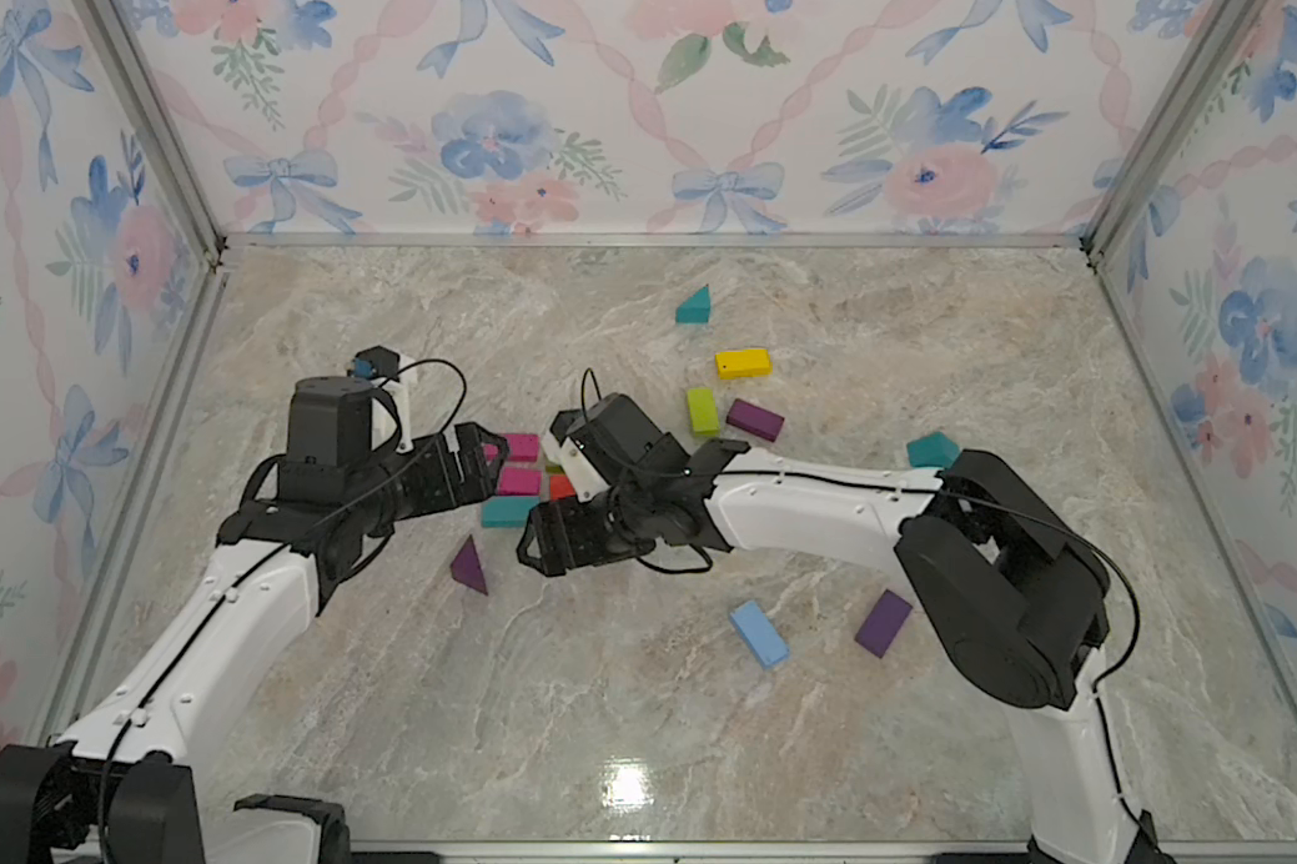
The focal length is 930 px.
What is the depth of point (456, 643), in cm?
89.8
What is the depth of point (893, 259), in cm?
122.1
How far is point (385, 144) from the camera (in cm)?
115.4
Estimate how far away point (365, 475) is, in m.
0.727
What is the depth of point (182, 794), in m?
0.418
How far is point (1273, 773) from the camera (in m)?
0.827
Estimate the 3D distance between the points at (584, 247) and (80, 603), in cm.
70.6
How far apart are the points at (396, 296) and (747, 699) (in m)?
0.631
